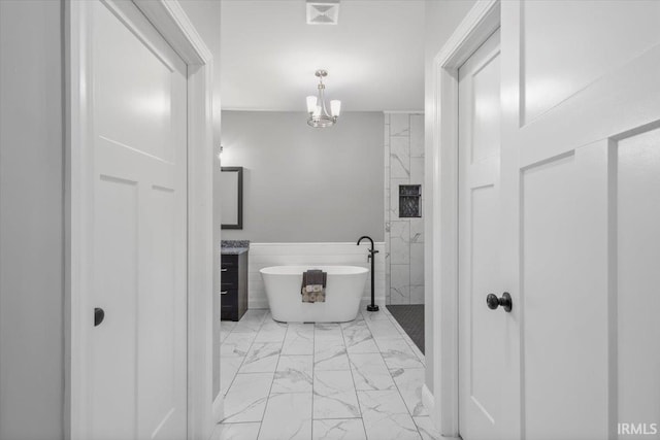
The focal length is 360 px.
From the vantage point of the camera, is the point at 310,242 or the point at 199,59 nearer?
the point at 199,59

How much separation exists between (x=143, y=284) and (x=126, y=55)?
0.79m

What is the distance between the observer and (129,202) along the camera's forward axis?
1.19 metres

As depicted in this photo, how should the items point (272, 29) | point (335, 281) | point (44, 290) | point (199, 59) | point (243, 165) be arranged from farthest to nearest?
1. point (243, 165)
2. point (335, 281)
3. point (272, 29)
4. point (199, 59)
5. point (44, 290)

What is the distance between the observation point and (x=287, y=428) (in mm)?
1882

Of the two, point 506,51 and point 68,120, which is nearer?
point 68,120

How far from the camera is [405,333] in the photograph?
3.57 meters

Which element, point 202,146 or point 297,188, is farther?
point 297,188

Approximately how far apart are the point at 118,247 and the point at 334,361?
2.10 meters

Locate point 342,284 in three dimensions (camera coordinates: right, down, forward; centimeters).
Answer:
(14, 71, 391)

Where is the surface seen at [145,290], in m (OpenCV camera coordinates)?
(-0.68, 0.26, 1.32)

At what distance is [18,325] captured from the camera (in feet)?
2.22

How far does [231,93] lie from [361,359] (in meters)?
3.14

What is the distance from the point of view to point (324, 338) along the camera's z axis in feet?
11.2

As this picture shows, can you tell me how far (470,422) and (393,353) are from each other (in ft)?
4.30

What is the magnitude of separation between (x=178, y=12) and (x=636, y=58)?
1.44 metres

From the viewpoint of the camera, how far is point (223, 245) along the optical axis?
182 inches

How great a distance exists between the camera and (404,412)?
2.04 m

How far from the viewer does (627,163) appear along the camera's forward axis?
64 cm

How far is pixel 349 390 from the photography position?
7.59ft

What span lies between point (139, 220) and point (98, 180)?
303 millimetres

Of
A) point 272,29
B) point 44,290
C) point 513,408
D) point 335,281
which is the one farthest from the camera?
point 335,281

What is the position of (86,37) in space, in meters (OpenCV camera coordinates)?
(-0.57, -0.42, 0.83)
